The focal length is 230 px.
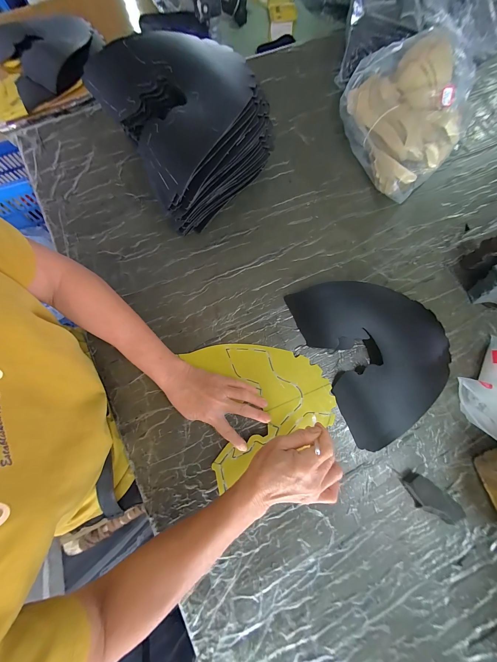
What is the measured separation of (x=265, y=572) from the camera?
12.60 inches

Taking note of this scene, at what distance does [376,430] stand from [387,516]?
12.5 centimetres

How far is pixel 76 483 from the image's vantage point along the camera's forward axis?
229 millimetres

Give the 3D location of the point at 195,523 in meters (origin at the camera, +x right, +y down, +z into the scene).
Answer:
(-0.063, 0.227, 0.273)

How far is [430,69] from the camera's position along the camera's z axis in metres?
0.388

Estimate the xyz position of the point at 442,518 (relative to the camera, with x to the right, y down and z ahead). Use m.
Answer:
(0.292, 0.281, 0.346)

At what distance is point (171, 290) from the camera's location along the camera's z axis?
40.7 centimetres

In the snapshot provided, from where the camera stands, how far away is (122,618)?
221mm

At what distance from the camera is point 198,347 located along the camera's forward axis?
15.37 inches

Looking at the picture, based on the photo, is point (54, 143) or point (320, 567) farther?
point (54, 143)

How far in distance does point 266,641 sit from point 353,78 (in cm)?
90.8

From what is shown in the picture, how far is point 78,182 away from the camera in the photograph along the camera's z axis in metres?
0.438

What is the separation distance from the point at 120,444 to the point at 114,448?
10mm

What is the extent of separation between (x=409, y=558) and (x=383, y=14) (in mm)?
919

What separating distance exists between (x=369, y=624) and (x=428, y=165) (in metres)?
0.714

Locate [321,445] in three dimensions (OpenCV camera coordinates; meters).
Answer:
(0.089, 0.140, 0.280)

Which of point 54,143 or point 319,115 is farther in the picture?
point 319,115

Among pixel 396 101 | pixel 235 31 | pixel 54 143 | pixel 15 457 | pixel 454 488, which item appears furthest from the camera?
pixel 235 31

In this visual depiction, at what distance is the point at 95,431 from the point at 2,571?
0.428ft

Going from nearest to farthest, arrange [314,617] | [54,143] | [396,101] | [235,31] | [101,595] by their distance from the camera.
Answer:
[101,595] → [314,617] → [396,101] → [54,143] → [235,31]

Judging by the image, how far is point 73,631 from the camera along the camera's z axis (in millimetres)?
195

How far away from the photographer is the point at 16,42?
1.656 feet
